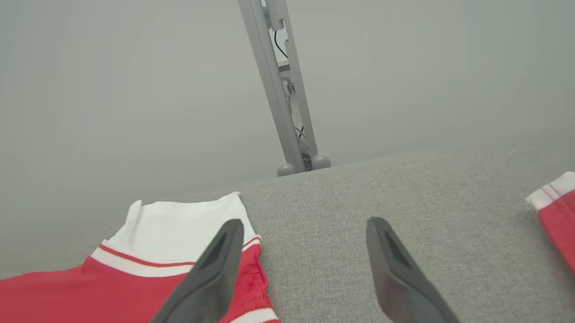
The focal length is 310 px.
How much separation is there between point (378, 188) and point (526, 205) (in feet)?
0.376

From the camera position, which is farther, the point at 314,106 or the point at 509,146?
the point at 314,106

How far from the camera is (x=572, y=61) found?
20.70 inches

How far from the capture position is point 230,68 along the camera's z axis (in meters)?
0.590

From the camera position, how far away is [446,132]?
0.606 metres

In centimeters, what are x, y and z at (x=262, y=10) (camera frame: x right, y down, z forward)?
(-4.3, -25.5, 55.4)

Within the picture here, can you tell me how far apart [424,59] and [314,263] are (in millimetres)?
483

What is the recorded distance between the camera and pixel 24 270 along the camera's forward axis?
0.307 metres

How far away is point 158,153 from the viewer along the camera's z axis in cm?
66.3

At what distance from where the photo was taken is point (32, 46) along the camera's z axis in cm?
58.8

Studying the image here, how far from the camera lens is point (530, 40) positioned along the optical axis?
52.3 cm

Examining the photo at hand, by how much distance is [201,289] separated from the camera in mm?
74

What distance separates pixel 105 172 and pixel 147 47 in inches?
11.62

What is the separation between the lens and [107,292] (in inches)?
8.93

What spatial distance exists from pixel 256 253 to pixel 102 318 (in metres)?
0.119

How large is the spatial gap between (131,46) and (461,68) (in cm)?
59.2

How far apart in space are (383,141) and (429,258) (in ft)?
1.522

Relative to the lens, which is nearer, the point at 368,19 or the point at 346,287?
the point at 346,287

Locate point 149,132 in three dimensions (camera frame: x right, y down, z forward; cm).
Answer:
(-28.3, -5.7, 64.6)

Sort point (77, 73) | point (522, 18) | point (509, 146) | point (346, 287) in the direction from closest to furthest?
point (346, 287), point (509, 146), point (522, 18), point (77, 73)

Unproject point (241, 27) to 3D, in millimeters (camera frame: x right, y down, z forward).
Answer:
(-80, -229, 562)

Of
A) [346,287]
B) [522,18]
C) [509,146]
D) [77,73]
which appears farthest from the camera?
[77,73]

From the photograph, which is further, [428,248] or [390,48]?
[390,48]
